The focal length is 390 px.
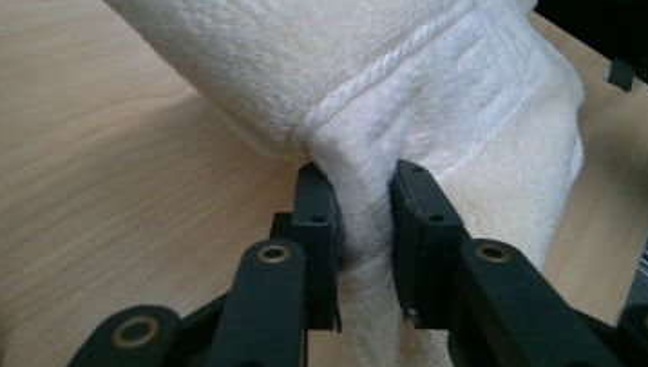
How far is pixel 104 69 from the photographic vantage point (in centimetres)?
21.3

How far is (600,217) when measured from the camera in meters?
0.24

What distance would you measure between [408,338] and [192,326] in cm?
5.7

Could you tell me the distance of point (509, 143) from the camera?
0.14m

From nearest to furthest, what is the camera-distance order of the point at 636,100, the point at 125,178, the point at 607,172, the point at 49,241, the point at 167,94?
the point at 49,241 < the point at 125,178 < the point at 167,94 < the point at 607,172 < the point at 636,100

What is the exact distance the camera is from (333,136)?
0.09 meters

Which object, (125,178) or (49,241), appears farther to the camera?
(125,178)

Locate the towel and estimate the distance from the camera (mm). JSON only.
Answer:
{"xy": [444, 62], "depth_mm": 117}

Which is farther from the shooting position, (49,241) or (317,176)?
(49,241)

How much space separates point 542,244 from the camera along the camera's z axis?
0.14m

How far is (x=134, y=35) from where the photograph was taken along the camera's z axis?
234 mm

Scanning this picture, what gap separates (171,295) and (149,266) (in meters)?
0.02

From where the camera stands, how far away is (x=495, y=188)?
5.05 inches

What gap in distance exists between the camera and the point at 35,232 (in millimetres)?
158

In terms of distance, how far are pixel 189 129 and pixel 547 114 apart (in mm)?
171

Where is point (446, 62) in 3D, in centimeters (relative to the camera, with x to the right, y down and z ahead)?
(3.7, -3.7, 11.8)

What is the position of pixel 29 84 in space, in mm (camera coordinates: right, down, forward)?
(-152, -51, 197)

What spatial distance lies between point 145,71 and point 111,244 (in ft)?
0.35
